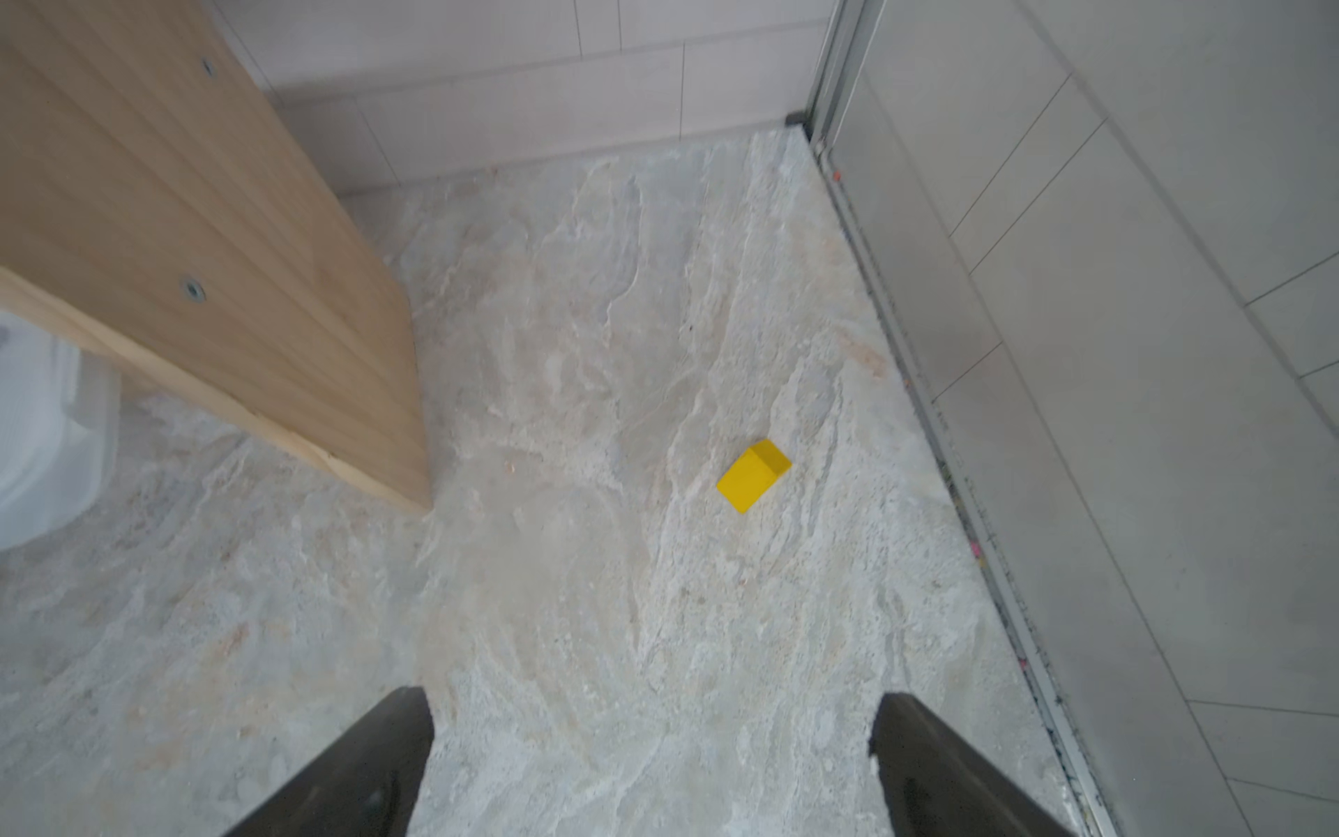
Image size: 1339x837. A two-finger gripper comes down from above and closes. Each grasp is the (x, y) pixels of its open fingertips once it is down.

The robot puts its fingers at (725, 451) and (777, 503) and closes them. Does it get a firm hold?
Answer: Yes

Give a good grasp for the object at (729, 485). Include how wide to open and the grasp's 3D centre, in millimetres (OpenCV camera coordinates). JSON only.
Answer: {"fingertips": [[734, 446], [780, 497]], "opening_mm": 52, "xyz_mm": [86, 21, 372]}

